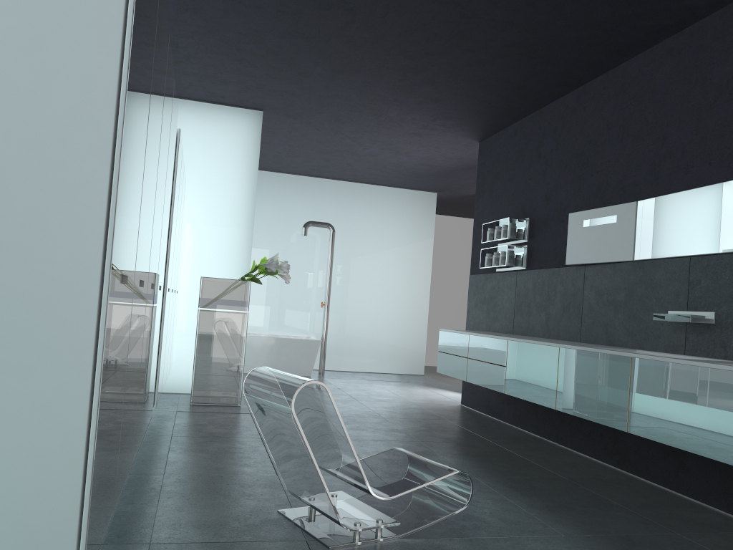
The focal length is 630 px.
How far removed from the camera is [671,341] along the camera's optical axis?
5.13m

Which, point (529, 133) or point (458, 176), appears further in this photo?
point (458, 176)

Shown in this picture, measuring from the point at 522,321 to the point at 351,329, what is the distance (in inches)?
219

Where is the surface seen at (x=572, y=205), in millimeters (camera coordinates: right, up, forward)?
(2181, 886, 6725)

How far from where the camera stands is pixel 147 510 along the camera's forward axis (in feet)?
12.0

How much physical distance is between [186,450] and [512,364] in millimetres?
3107

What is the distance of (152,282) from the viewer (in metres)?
3.44

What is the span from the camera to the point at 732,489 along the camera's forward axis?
176 inches

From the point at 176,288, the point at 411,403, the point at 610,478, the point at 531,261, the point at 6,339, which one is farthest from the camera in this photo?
the point at 411,403

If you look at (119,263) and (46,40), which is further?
(119,263)

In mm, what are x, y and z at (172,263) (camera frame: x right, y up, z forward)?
(-1729, 223, 5668)

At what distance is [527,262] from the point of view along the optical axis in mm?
7543

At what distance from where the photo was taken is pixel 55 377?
181 cm

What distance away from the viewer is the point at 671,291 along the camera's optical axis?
17.0ft

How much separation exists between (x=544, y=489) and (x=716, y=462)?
4.08 feet

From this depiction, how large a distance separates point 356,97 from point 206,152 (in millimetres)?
2119

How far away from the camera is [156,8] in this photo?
2486mm

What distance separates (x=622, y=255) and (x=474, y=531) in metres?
3.17

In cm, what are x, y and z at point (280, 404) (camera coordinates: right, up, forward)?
(-44, -59, 325)

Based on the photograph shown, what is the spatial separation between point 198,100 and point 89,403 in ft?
23.2

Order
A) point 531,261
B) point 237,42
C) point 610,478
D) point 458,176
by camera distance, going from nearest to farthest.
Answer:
point 610,478
point 237,42
point 531,261
point 458,176

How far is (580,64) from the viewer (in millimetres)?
6168
